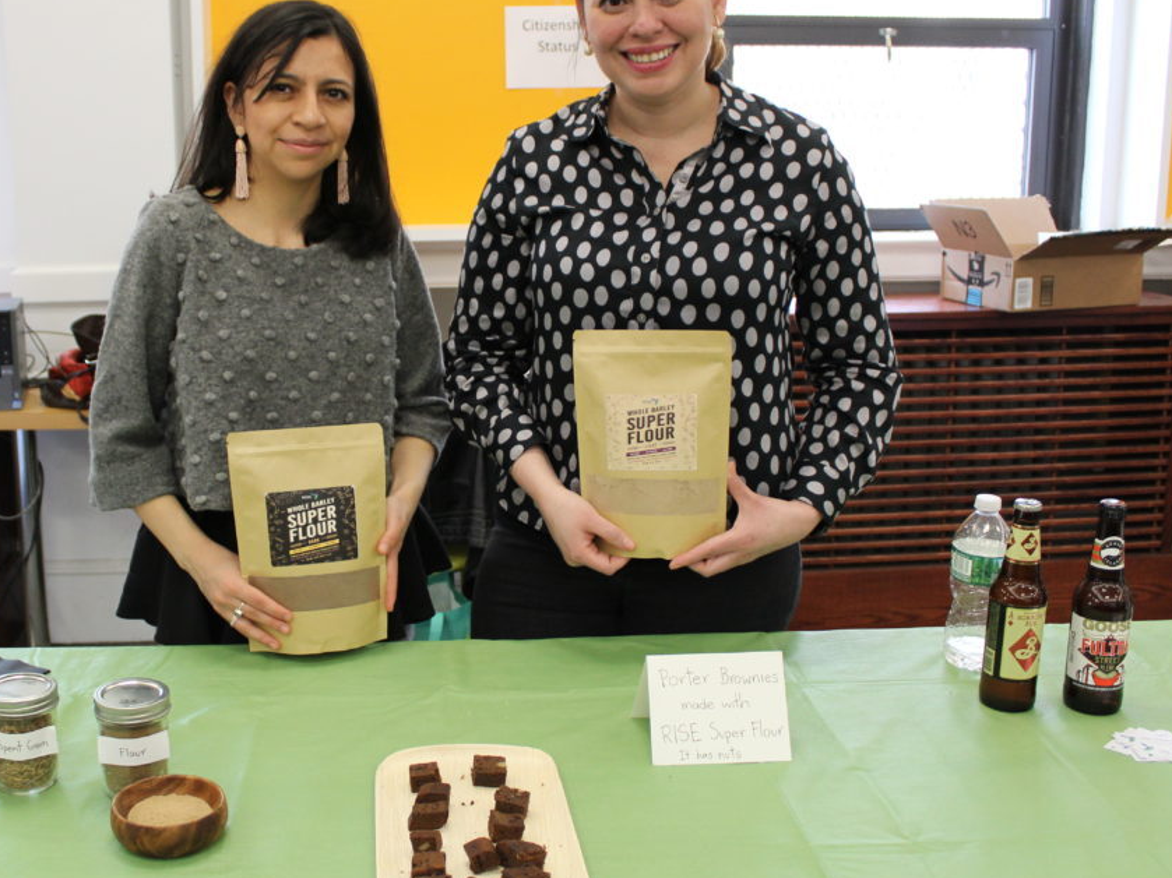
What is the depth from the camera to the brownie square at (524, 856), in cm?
99.6
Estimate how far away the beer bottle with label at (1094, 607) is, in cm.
123.6
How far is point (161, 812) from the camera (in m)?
1.03
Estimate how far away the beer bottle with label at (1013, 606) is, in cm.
123.9
